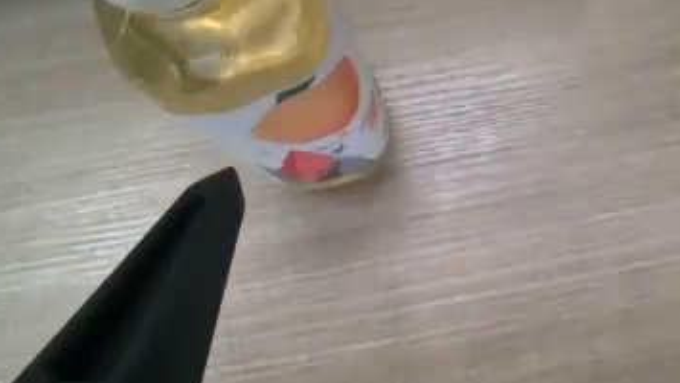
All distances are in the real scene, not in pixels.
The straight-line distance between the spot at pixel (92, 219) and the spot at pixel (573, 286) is 0.22 m.
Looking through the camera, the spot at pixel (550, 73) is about 0.29 m away.
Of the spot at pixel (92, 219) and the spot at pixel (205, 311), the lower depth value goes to the spot at pixel (205, 311).
